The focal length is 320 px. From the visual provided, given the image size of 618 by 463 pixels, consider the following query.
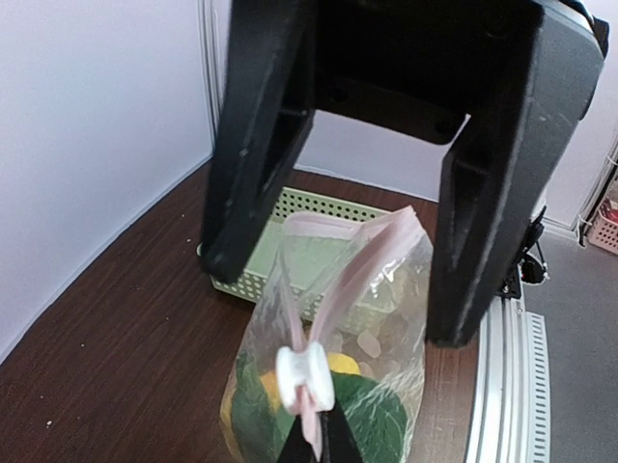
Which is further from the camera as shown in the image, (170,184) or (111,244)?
(170,184)

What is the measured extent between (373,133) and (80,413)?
77.7cm

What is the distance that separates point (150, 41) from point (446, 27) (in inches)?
28.42

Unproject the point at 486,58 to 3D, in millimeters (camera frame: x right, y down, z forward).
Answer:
(45, -49, 69)

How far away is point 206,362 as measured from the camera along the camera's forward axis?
410 millimetres

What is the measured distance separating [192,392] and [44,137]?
479 mm

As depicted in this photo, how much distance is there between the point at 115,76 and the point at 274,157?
0.64m

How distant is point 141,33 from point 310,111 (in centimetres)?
67.6

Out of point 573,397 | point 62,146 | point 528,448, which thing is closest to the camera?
point 528,448

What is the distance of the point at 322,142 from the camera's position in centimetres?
77.7

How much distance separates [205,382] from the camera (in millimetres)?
387

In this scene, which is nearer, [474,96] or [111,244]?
[474,96]

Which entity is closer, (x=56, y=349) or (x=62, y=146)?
(x=56, y=349)

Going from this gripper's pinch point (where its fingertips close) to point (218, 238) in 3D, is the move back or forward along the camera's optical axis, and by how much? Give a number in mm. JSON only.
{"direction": "back", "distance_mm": 36}

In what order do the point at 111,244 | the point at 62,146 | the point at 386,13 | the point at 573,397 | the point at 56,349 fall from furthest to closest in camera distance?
1. the point at 111,244
2. the point at 62,146
3. the point at 56,349
4. the point at 573,397
5. the point at 386,13

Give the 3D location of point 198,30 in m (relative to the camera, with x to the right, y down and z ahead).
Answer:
(-0.299, -0.533, 0.664)

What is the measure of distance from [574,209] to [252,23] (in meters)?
0.87

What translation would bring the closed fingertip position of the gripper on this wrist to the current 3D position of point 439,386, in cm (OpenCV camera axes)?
(16.5, 14.3, 29.7)

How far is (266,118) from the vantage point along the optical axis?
60 millimetres

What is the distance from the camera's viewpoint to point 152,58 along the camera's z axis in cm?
56.7

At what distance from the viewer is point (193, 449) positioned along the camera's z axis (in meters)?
0.32

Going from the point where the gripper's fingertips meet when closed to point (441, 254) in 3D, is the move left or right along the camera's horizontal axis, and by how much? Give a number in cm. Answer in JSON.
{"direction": "right", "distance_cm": 3.0}

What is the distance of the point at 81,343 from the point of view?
40.4 cm

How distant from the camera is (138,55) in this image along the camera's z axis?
1.741 feet

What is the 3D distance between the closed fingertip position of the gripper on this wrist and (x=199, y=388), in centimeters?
35.6

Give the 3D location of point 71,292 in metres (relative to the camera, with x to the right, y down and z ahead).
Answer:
(-0.451, 0.094, 0.477)

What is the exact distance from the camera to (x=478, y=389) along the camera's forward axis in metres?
0.38
